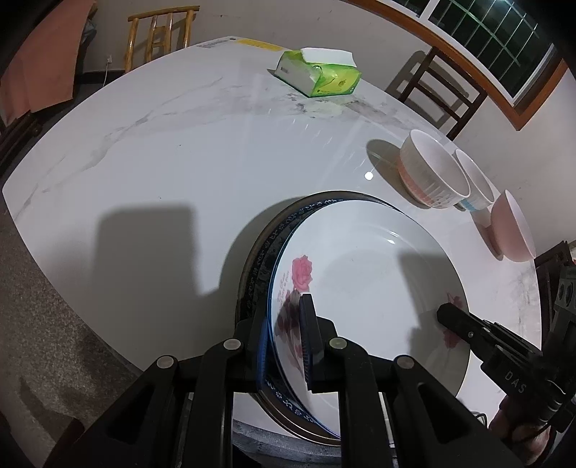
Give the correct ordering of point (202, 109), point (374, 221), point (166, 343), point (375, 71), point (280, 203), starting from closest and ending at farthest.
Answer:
point (166, 343) → point (374, 221) → point (280, 203) → point (202, 109) → point (375, 71)

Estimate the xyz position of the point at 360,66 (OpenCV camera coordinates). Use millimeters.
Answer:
(360, -874, 778)

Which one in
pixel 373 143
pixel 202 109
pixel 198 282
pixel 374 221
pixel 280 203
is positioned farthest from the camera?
pixel 373 143

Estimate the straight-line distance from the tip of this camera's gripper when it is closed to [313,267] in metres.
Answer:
0.030

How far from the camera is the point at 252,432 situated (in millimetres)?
115

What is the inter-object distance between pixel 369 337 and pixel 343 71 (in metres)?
0.397

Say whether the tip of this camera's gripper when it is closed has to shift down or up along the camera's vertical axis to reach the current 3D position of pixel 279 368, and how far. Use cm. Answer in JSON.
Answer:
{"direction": "down", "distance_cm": 2.2}

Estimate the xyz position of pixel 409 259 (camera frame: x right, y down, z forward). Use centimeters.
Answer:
(10.7, 1.3, 17.3)

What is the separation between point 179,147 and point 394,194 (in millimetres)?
257

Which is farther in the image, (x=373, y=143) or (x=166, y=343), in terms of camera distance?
(x=373, y=143)

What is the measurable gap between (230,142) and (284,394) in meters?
0.230

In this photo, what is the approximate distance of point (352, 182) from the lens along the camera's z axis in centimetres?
23.5

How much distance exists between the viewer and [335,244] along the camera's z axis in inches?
6.24

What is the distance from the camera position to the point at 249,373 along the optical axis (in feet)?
0.220

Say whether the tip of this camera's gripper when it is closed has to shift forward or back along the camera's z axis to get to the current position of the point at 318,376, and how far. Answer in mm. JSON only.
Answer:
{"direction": "back", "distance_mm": 65}

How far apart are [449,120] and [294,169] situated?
1.199m

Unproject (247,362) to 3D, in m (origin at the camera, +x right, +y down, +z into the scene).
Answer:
(-0.014, 0.043, 0.072)

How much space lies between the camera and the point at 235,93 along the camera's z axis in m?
0.265

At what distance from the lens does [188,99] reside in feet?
0.776

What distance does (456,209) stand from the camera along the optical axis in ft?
0.963

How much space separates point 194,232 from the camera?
164mm

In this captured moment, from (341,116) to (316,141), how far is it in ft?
0.343

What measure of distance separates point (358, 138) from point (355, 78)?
16.7cm

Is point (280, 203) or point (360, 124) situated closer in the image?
point (280, 203)

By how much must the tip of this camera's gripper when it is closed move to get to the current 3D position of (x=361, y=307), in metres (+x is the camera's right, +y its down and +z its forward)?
(0.053, 0.010, 0.017)

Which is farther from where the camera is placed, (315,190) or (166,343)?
(315,190)

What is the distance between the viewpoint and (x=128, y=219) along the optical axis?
0.151 m
